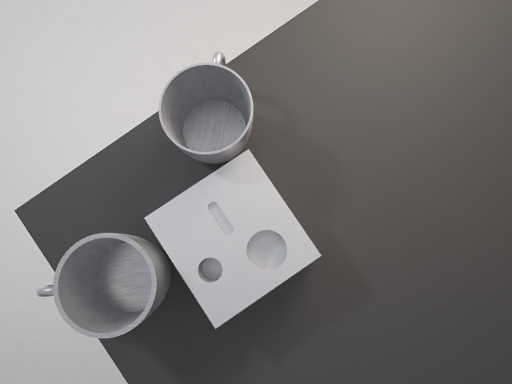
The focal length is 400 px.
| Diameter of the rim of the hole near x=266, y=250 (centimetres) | 4 cm |
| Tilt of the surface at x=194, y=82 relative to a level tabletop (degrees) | 87 deg |
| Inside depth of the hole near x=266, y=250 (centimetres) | 2 cm |
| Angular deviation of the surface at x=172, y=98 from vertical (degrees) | 2 deg |
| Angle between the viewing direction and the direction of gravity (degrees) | 7 deg |
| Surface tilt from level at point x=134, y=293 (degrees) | 0 deg |
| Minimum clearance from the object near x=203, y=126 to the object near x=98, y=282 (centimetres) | 10 cm |
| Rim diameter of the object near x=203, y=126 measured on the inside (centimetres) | 9 cm |
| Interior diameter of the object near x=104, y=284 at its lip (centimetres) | 9 cm |
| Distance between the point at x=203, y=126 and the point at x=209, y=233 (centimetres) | 14 cm |
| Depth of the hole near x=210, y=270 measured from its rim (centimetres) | 3 cm |
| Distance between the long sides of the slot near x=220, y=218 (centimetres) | 1 cm |
